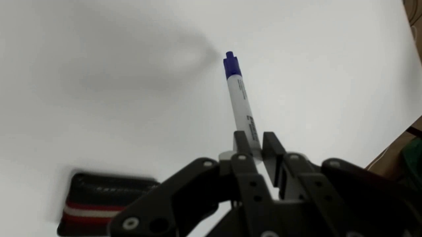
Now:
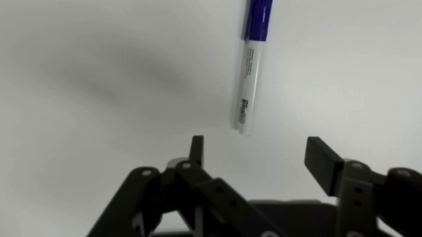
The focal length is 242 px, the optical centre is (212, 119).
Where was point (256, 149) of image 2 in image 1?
[206, 107]
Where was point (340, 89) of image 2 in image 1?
[284, 66]
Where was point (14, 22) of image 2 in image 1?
out of view
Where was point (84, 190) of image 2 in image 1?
[34, 115]
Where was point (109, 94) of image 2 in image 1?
[74, 22]
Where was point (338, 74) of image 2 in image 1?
[284, 52]
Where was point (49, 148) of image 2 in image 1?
[3, 64]
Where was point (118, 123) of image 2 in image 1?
[79, 53]
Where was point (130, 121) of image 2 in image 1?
[90, 53]
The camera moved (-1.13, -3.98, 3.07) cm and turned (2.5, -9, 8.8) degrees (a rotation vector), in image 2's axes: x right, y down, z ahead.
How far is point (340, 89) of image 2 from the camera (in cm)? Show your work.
Match in image 1: (284, 66)
Lens distortion: small
Without the rotation = (284, 66) rotated by (-2.5, 9, -8.8) degrees = (318, 60)
Disparity in y = 60 − 89 = -29 px
Pixels from centre = 60 − 119 = -59 px
Depth = (focal length × move down − pixels from centre × move ahead) ÷ disparity = (242 × (-3.98) − (-59) × 3.07) ÷ (-29) = (-963.16 − (-181.13)) ÷ (-29) = -782.03 ÷ (-29) = 27.0 cm
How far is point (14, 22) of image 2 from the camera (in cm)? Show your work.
Match in image 1: out of view, so can't triangulate
Depth ≈ 17.6 cm
